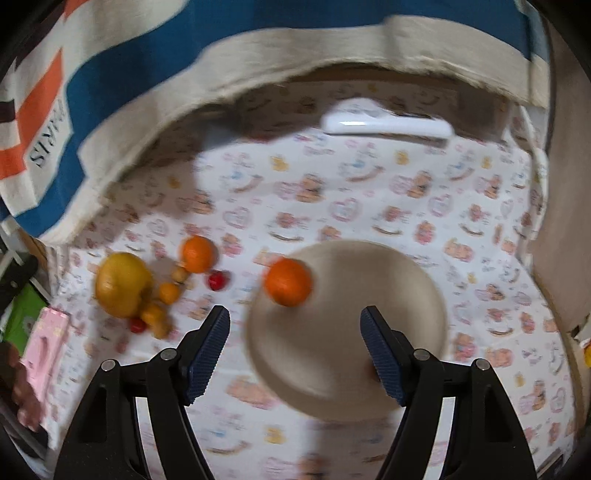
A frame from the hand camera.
From where the camera sits, does the point at x=200, y=389 lie nearer than the point at x=217, y=199?
Answer: yes
At what distance from the camera does the point at x=406, y=143 appear in centimetres? Reply in plain English.
Answer: It's roughly 20.0 centimetres from the lens.
So how far is the point at x=200, y=389 from the point at x=183, y=114 in centimetres? Reply in plain English.
Answer: Around 22.5 centimetres.
